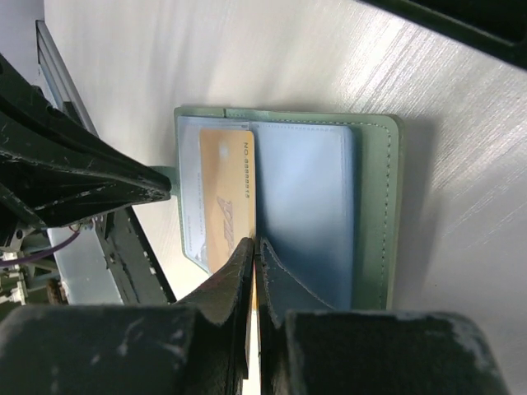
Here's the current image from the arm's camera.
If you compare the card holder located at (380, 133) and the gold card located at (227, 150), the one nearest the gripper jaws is the gold card.
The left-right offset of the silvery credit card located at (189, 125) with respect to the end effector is 3.9 centimetres left.
